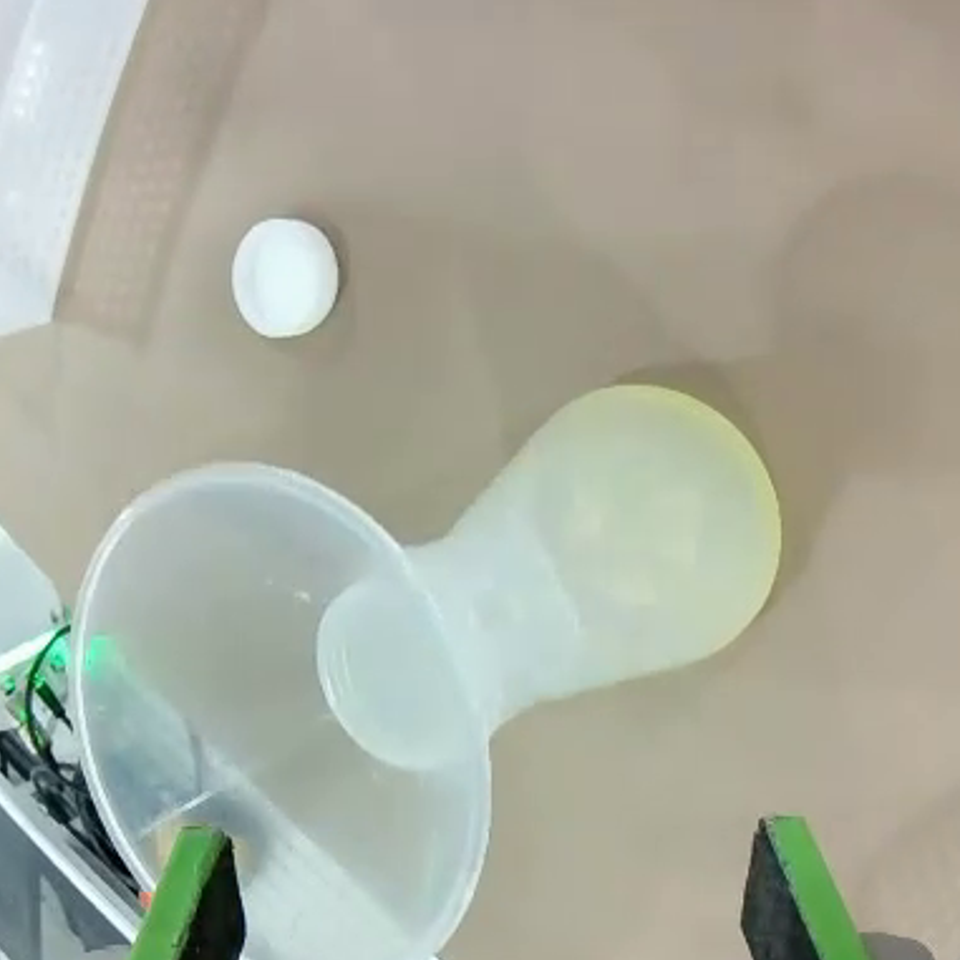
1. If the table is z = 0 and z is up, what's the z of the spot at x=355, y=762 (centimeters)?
17.7 cm.
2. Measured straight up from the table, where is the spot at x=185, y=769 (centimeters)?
20.9 cm.
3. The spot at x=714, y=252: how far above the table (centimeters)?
0.0 cm.
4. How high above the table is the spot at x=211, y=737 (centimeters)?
20.0 cm.
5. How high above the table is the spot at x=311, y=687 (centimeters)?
17.4 cm.
